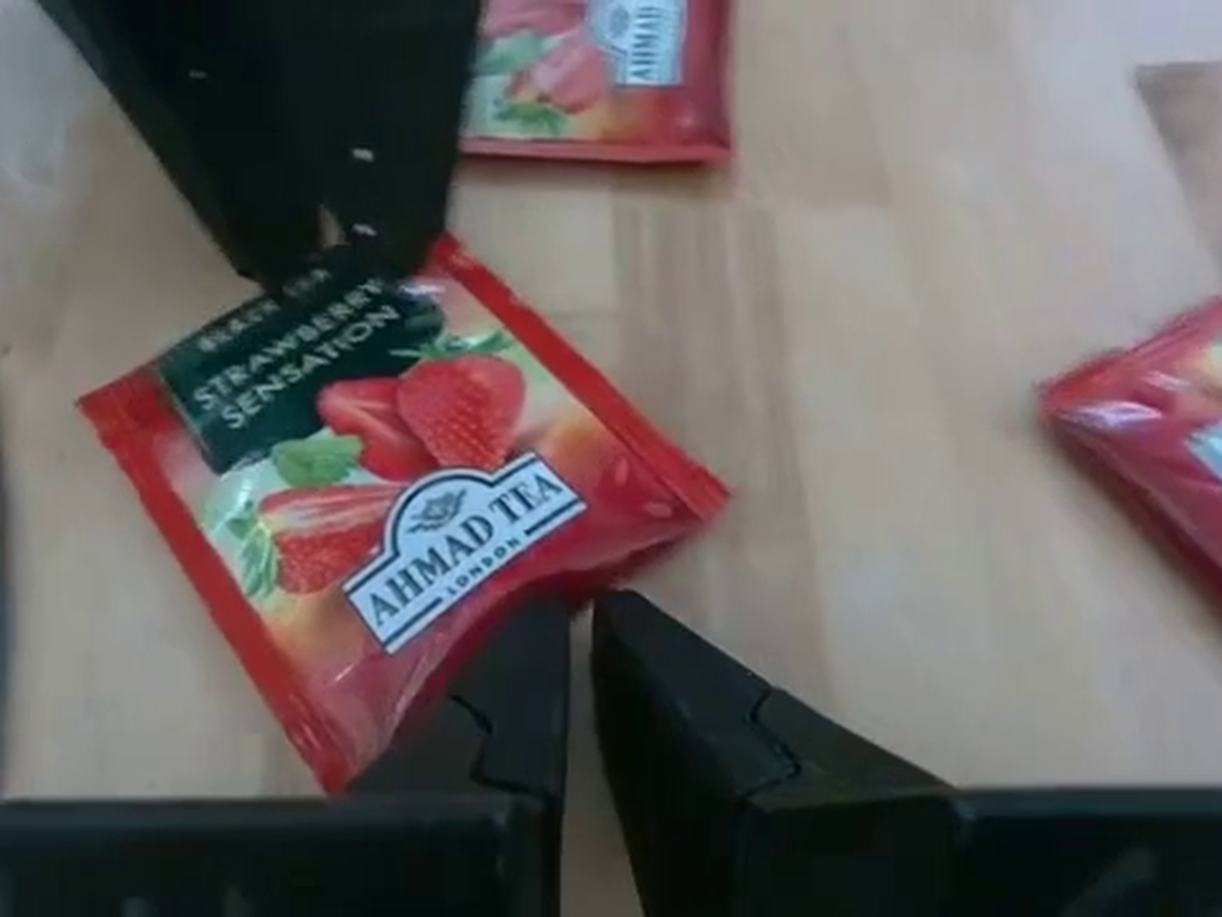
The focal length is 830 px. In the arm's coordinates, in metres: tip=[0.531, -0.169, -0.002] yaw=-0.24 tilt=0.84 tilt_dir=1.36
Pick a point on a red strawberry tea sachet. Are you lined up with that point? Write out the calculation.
Red strawberry tea sachet: pixel (398, 497)
Going straight down, the gripper lands at: (569, 609)
Offset right in the picture ≈ -0.022 m
Offset up in the picture ≈ 0.014 m
Picture right, in the arm's axes = (cos(yaw), sin(yaw)) = (cos(-0.24), sin(-0.24)) = (0.971, -0.238)
Picture up, in the arm's axes = (-sin(yaw), cos(yaw)) = (0.238, 0.971)
Move = offset right · picture right + offset up · picture up = -0.022 · (0.971, -0.238) + 0.014 · (0.238, 0.971) = (-0.018, 0.019) m
New position = tip + move = (0.531, -0.169) + (-0.018, 0.019) = (0.513, -0.150) m
Distance to move = √((-0.018)² + 0.019²) = 0.026 m
Lined up (within 0.02 m)? 0.026 ≥ 0.02, so no
